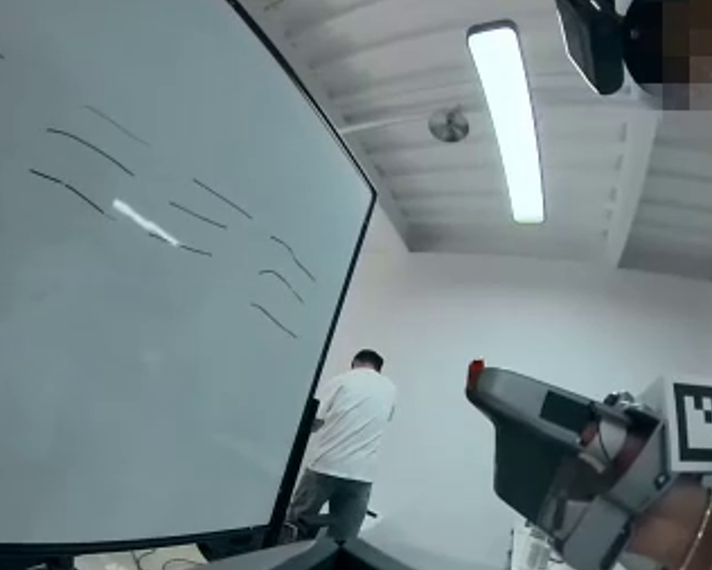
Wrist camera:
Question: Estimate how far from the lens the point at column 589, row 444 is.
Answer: 0.6 ft

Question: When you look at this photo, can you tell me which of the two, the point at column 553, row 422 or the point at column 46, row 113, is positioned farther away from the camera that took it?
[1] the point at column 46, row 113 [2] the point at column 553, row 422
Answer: 1

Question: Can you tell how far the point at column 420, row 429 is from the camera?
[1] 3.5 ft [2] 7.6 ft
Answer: 2

